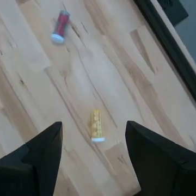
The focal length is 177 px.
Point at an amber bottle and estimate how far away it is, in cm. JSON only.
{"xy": [95, 125], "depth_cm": 36.5}
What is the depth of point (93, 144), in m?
0.366
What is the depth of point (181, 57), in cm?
37.0
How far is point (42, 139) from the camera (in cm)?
7.8
